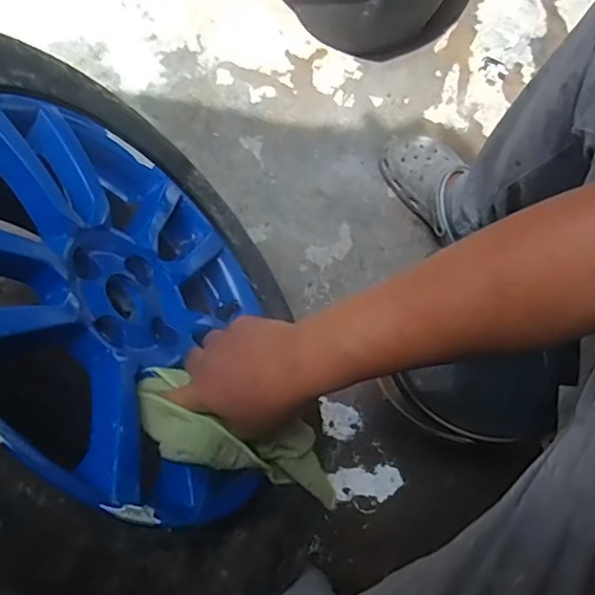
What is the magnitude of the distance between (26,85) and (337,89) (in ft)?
2.125

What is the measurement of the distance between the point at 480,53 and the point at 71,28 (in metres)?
0.790

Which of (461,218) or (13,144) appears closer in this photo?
(13,144)

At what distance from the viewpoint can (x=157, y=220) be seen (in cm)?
73.6

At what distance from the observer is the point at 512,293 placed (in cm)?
37.3

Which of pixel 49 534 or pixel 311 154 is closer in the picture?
pixel 49 534

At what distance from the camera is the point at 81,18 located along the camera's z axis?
3.897 ft

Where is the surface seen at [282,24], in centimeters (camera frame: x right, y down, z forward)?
(-3.0, -53.1, 117.2)

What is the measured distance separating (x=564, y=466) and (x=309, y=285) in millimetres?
598

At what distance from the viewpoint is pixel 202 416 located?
505mm

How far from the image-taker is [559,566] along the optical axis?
0.359 m

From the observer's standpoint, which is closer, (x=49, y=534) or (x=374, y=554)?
(x=49, y=534)

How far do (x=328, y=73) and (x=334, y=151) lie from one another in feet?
0.552

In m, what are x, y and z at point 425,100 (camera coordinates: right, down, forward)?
(0.233, -0.359, 1.094)

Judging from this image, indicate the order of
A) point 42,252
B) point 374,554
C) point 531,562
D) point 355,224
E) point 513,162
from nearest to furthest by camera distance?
1. point 531,562
2. point 42,252
3. point 513,162
4. point 374,554
5. point 355,224

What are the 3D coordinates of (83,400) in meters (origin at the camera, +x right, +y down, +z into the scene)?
(-0.182, 0.088, 0.511)

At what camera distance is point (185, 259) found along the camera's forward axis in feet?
2.490

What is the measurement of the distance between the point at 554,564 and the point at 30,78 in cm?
60.9

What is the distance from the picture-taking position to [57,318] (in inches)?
18.69

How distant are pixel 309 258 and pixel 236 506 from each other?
20.75 inches

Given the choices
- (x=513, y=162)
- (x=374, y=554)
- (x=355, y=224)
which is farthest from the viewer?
(x=355, y=224)

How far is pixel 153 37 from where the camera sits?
3.838 ft

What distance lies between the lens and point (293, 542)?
0.563 m
